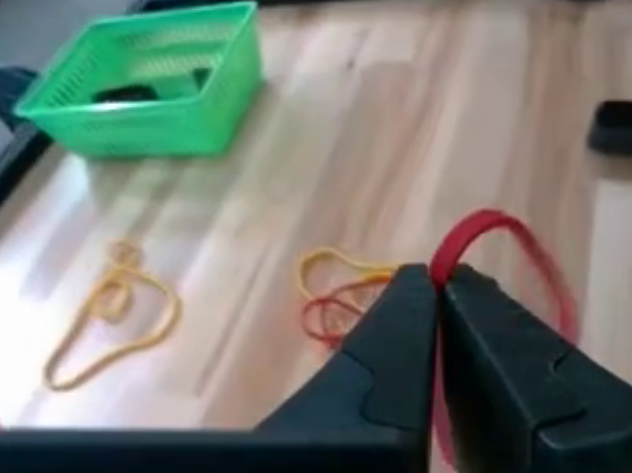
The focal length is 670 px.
Quick check: width of the green basket at (182,52)? [meters] Round it. Number only. 0.16
